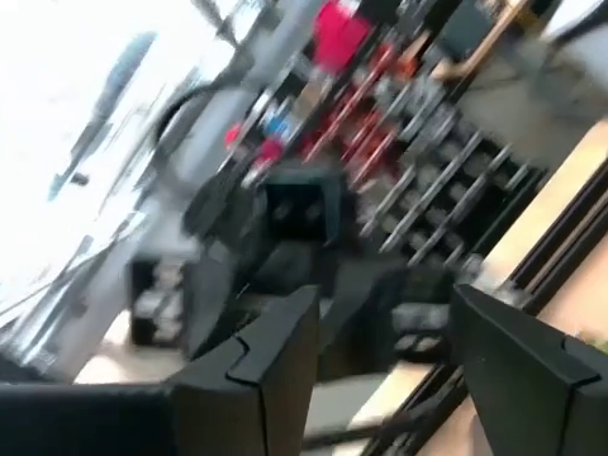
Say the depth of point (39, 72).
Answer:
From the look of it, point (39, 72) is 3.3 m from the camera.
Check which of point (43, 389) and point (523, 99) is farther from the camera.
Answer:
As for point (43, 389) and point (523, 99), the farther away is point (523, 99).
Check: point (523, 166) nearer than 4 m to camera? Answer yes or no.
Answer:
yes
Need the closer of point (341, 81) and point (109, 433) to the camera.
Answer:
Between point (341, 81) and point (109, 433), the lens is nearest to point (109, 433).
In this picture, how far from the camera is point (104, 329)?
Answer:
The scene depth at point (104, 329) is 5.0 m.
